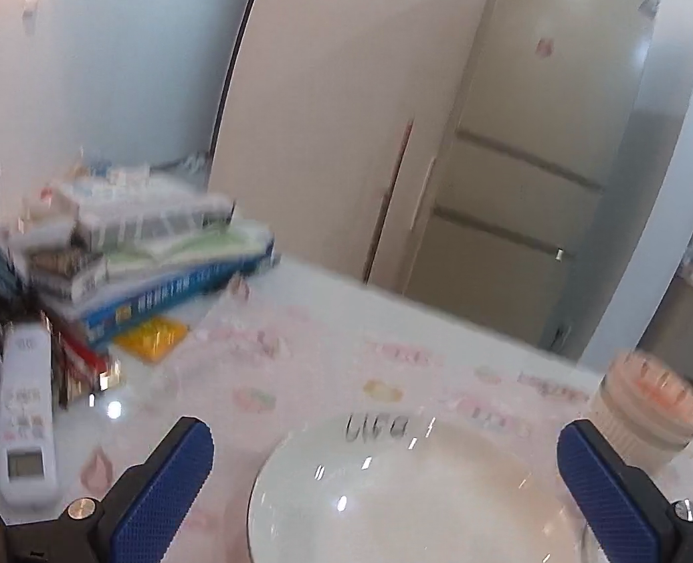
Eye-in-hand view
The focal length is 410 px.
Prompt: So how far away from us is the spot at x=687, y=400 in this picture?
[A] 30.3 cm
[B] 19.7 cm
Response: A

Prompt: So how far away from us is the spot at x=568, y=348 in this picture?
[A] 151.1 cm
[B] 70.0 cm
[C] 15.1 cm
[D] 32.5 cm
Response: A

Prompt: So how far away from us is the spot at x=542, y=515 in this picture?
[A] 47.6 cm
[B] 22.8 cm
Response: B

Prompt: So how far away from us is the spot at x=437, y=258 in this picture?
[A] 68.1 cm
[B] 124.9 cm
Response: B

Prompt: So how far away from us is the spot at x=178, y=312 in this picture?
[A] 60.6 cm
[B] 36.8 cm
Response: B

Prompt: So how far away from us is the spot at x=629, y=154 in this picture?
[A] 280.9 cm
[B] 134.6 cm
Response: B

